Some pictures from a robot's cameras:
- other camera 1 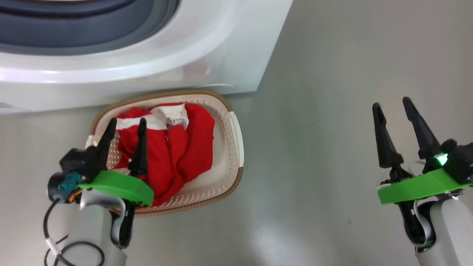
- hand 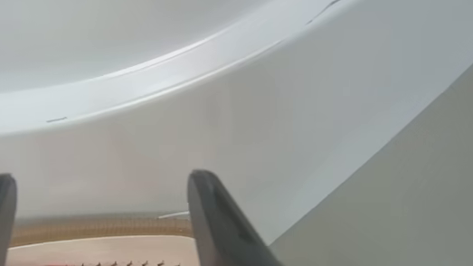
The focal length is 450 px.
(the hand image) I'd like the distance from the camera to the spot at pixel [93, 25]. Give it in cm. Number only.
20.2

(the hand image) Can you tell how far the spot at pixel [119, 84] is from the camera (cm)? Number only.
23.0

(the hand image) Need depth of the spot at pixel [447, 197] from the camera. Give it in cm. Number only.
70.2

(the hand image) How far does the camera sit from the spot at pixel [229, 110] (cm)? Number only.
26.0

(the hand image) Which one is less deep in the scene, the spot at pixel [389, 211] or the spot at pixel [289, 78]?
spot at pixel [289, 78]

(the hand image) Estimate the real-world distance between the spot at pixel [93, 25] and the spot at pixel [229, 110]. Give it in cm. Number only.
9.4

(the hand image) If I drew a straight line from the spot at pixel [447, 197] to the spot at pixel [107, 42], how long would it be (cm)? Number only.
60.8

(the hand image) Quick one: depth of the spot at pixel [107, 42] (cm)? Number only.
21.3

